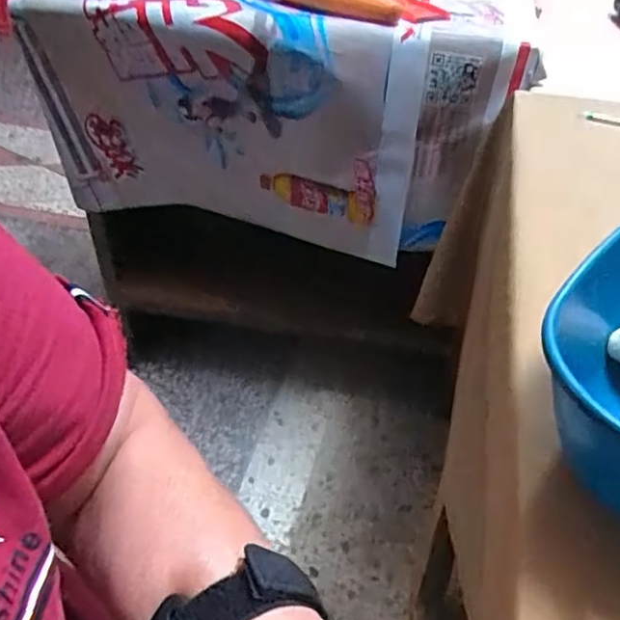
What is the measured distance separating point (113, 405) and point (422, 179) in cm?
72.2

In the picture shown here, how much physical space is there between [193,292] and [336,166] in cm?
39.1

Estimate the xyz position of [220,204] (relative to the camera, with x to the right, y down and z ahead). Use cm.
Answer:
(-15.1, -17.8, 106.6)

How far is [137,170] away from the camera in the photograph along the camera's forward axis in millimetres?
1053

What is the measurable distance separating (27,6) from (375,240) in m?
0.603

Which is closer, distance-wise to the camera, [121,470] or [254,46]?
[121,470]

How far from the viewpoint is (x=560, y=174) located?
683 mm

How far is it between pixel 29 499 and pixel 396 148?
76.4 cm

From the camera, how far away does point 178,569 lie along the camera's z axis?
0.254m

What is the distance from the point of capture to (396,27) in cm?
80.1

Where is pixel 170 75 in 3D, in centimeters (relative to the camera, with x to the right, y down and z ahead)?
(-20.3, -34.1, 91.5)

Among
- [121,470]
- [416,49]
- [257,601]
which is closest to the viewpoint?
[257,601]

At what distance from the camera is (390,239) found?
983 millimetres

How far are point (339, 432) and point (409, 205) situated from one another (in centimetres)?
54.1

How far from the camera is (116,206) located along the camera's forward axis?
1.096m

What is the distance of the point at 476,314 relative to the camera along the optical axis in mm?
806

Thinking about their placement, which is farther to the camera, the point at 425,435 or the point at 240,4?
the point at 425,435

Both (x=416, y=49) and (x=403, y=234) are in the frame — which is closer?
(x=416, y=49)

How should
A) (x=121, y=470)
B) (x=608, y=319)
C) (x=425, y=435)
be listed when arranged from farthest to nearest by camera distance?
1. (x=425, y=435)
2. (x=608, y=319)
3. (x=121, y=470)

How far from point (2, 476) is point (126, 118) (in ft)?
2.881

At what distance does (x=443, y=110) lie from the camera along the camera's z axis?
84.4cm

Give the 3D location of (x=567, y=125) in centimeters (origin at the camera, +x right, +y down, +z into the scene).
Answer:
(28.2, -20.2, 67.5)

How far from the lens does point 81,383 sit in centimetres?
25.4
